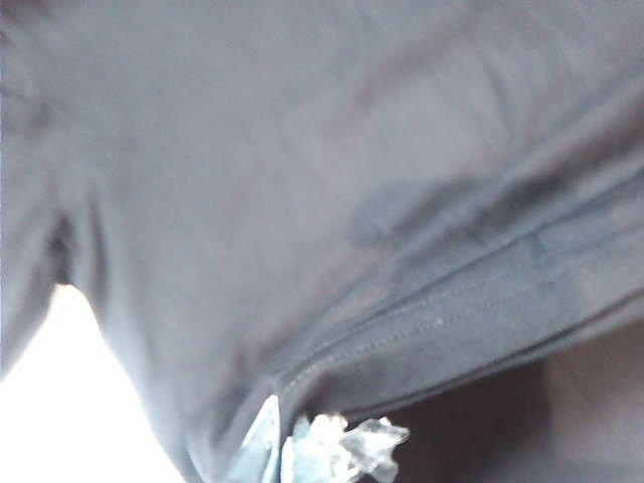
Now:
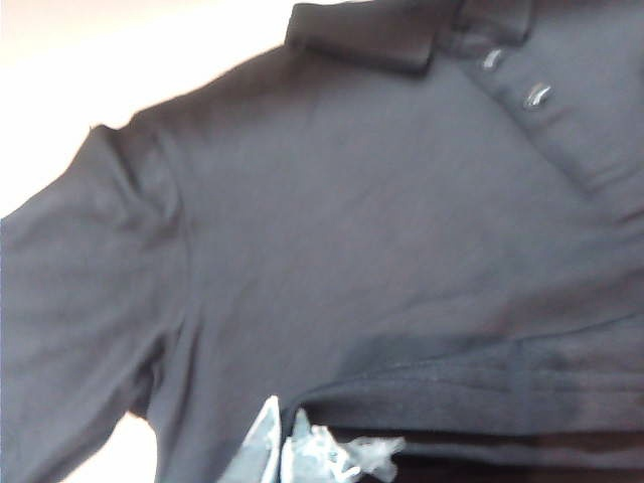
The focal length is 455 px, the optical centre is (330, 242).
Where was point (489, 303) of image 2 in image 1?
[354, 82]
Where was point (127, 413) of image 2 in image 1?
[56, 283]
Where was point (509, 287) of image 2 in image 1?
[371, 61]
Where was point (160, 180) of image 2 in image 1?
[17, 72]
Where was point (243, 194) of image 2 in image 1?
[98, 57]
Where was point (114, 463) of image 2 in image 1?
[58, 326]
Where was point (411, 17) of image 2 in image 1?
out of view
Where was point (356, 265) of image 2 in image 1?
[224, 89]
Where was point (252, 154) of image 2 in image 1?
[96, 12]
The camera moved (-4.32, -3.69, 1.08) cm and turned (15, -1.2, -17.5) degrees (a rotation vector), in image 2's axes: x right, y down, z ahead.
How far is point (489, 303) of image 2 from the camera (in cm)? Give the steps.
In image 1: (354, 82)
Lens distortion: small
With the camera's turn undone = (354, 82) rotated by (-15, 1.2, 17.5) degrees = (389, 220)
Shift in x = 389 - 489 = -100 px
Pixels from centre = 389 - 330 = 59 px
Depth = (focal length * move right - pixels from centre * move ahead) / shift = (455 * (-4.32) - 59 * 1.08) / (-100) = (-1965.6 - 63.72) / (-100) = -2029.32 / (-100) = 20.3 cm
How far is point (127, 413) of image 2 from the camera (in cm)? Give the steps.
In image 1: (56, 283)
Lens distortion: small
With the camera's turn undone = (56, 283) rotated by (-15, 1.2, 17.5) degrees = (42, 318)
Shift in y = 318 - 413 = -95 px
Pixels from centre = 318 - 242 = 76 px
Depth = (focal length * move down - pixels from centre * move ahead) / shift = (455 * (-3.69) - 76 * 1.08) / (-95) = (-1678.95 - 82.08) / (-95) = -1761.03 / (-95) = 18.5 cm
